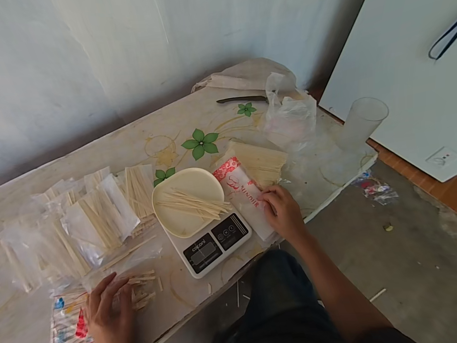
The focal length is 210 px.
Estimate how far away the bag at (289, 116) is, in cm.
56.8
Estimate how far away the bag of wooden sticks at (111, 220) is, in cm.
47.7
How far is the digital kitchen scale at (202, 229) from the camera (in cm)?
47.3
